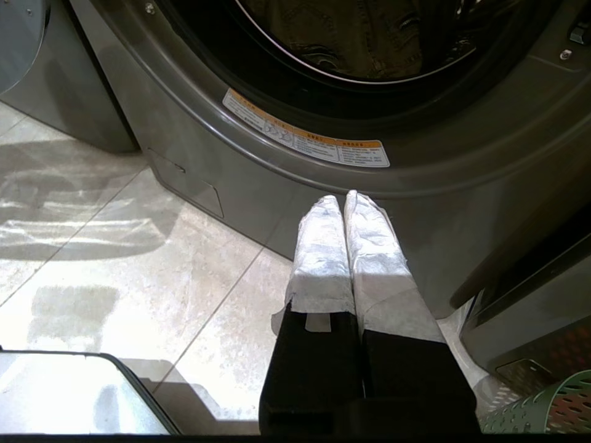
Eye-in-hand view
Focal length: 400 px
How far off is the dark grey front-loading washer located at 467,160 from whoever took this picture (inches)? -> 15.8 inches, roughly.
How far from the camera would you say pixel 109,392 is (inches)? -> Roughly 17.3 inches from the viewpoint.
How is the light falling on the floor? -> Bright light falls on the floor tiles, broken up by clear shadows.
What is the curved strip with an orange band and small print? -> It is a warning label stuck on the front of the machine.
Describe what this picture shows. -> A gripper with two white-wrapped fingers points toward the front of a dark grey front-loading laundry machine standing on a pale tiled floor, with a green perforated basket at the lower right.
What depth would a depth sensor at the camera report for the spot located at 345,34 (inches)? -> About 24.6 inches.
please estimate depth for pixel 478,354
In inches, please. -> Roughly 27.0 inches.
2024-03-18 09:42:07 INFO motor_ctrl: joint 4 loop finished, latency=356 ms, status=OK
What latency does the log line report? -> The log line reports a latency of 356 ms.
